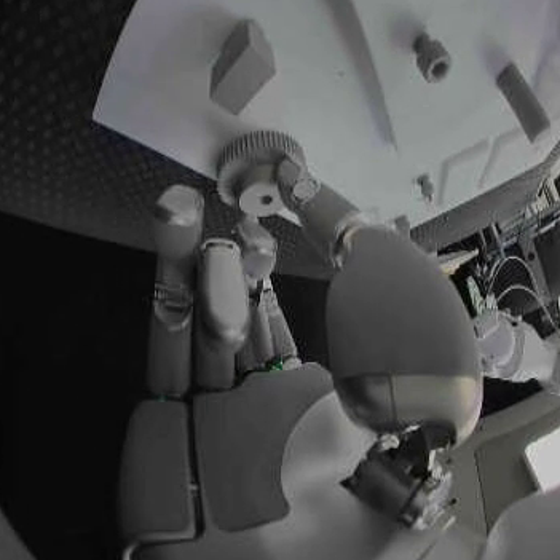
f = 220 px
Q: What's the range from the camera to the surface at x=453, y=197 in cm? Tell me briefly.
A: The depth is 21.9 cm.
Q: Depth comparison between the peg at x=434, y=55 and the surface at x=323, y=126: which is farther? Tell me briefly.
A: the surface at x=323, y=126
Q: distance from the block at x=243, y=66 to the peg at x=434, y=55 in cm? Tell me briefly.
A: approx 7.0 cm
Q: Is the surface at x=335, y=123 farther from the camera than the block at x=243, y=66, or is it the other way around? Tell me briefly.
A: the surface at x=335, y=123
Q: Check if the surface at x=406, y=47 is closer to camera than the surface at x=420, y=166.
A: yes
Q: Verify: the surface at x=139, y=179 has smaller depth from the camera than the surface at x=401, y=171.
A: yes
